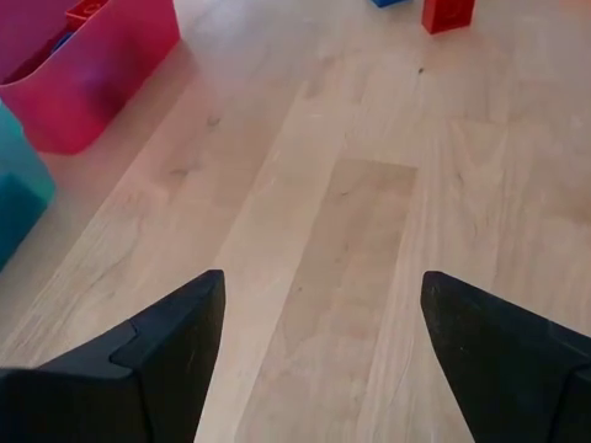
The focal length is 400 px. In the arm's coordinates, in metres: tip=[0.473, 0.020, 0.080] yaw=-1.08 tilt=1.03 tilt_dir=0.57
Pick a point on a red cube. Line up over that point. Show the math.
Red cube: at (453, 19)
Spot straight below the gripper: (336, 386)
Error right in the picture ≈ 0.109 m
Error up in the picture ≈ 0.256 m
Picture right, in the arm's axes = (cos(yaw), sin(yaw)) = (cos(-1.08), sin(-1.08)) = (0.471, -0.882)
Picture up, in the arm's axes = (-sin(yaw), cos(yaw)) = (0.882, 0.471)
Move = error right × picture right + error up × picture up = 0.109 × (0.471, -0.882) + 0.256 × (0.882, 0.471) = (0.277, 0.024) m
Goal = tip + move = (0.473, 0.020) + (0.277, 0.024) = (0.750, 0.044) m
Distance to move = √(0.277² + 0.024²) = 0.278 m
Lined up to begin with (within 0.02 m)? 0.278 ≥ 0.02, so no
